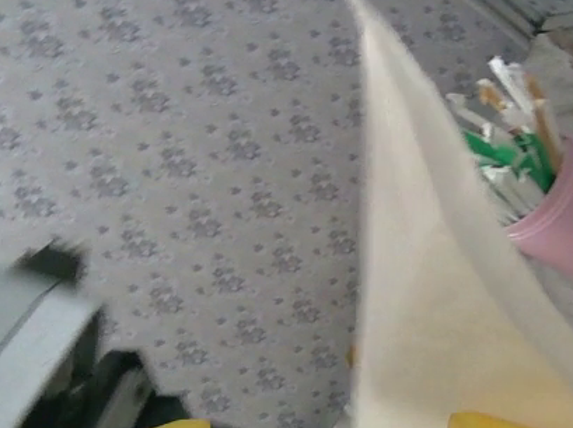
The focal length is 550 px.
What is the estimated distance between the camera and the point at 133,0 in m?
0.657

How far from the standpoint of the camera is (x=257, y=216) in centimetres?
75.5

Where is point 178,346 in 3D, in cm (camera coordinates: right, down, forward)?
(-14.8, 18.3, 76.1)

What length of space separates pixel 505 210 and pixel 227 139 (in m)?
0.408

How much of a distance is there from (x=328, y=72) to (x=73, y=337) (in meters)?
0.686

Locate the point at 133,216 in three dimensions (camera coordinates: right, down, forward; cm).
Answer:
(-19.2, 0.3, 70.7)

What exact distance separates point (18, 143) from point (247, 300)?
347 mm

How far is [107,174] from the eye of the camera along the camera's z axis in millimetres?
687

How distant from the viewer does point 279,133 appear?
740 millimetres

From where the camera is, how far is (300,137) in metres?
0.750

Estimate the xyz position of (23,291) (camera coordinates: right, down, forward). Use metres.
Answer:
(-0.047, 0.014, 0.099)

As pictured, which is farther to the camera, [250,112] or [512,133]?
[250,112]

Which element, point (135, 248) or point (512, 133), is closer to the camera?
point (512, 133)

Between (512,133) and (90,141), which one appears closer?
(512,133)

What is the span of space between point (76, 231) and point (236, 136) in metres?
0.231

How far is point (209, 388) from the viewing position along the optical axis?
0.788 metres

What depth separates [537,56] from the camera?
0.733 metres

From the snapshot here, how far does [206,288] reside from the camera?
755 millimetres

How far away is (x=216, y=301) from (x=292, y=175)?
20.3cm

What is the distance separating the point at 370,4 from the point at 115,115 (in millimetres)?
363

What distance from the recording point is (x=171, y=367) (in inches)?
30.07
